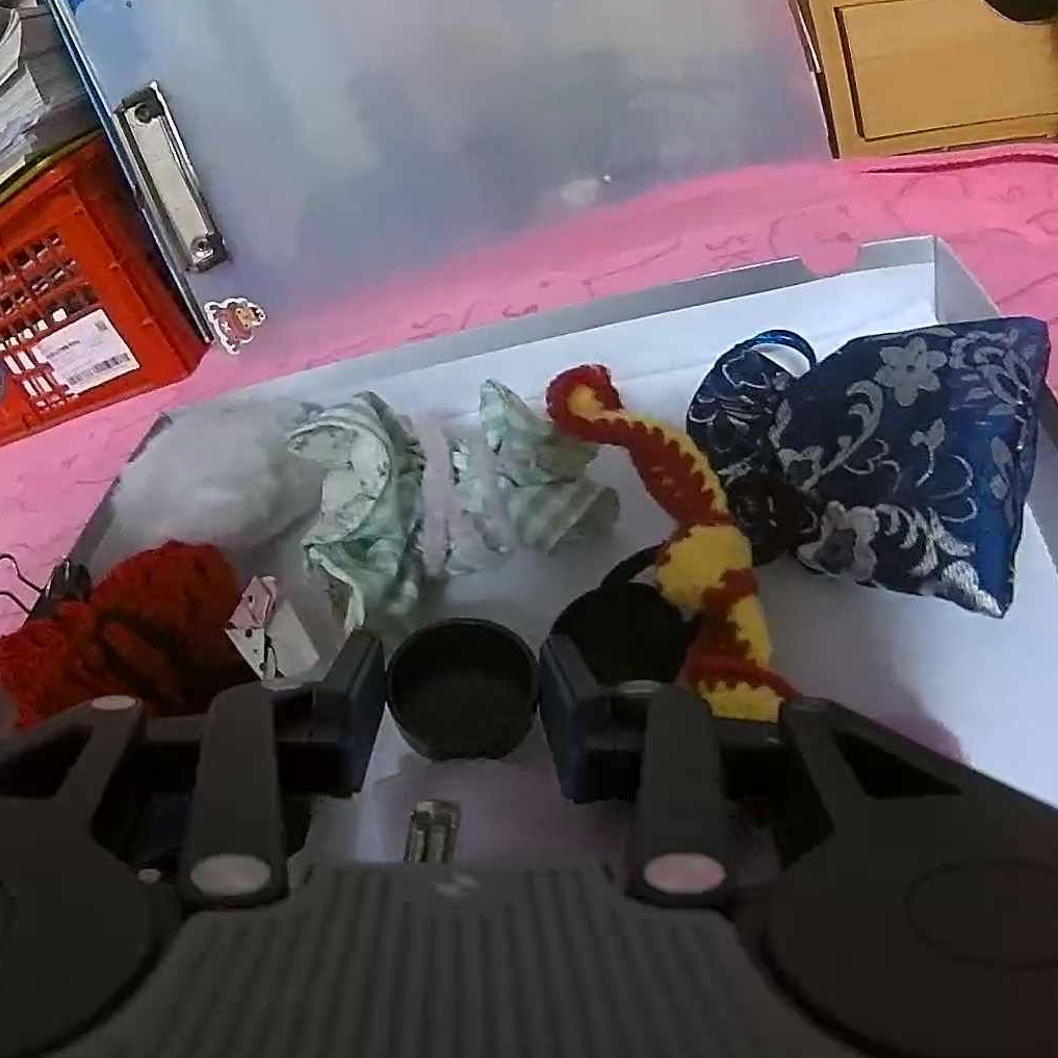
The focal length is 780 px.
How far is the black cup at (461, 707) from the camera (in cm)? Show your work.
Real size ≈ 2.7 cm
Edges: (461, 618), (461, 759)
Apparent size = 759 - 618 = 141 px
Distance = focal length × real size / apparent size = 780 × 2.7 / 141 = 14.9 cm
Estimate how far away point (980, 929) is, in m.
0.04
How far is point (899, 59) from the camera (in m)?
0.29
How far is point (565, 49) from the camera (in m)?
0.32
